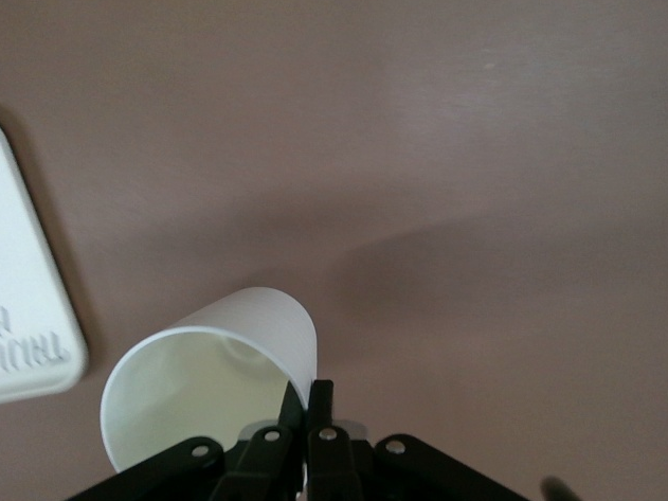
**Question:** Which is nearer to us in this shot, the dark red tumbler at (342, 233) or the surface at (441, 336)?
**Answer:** Not in frame

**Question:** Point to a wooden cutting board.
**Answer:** Not in the image

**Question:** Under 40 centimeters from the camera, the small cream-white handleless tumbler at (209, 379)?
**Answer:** Yes

